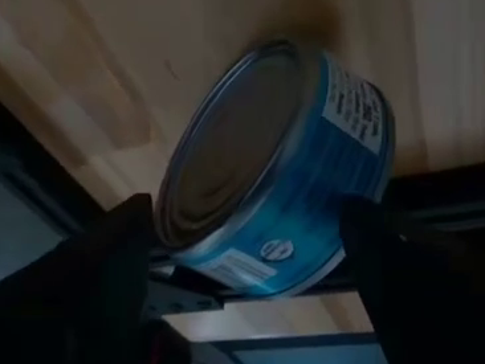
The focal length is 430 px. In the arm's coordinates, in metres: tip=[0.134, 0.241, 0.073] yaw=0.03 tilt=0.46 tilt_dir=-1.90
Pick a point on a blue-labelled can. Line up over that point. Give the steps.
Blue-labelled can: at (274, 168)
Spot straight below the gripper: (254, 211)
Error right in the image ≈ 0.003 m
Error up in the image ≈ 0.014 m
Image right, in the arm's axes = (cos(yaw), sin(yaw)) = (cos(0.03), sin(0.03)) = (1.000, 0.030)
Image up, in the arm's axes = (-sin(yaw), cos(yaw)) = (-0.030, 1.000)
Move = error right × image right + error up × image up = 0.003 × (1.000, 0.030) + 0.014 × (-0.030, 1.000) = (0.003, 0.014) m
New position = tip + move = (0.134, 0.241) + (0.003, 0.014) = (0.137, 0.255) m
Distance to move = √(0.003² + 0.014²) = 0.014 m
Lined up to begin with (within 0.02 m)? 0.014 < 0.02, so yes
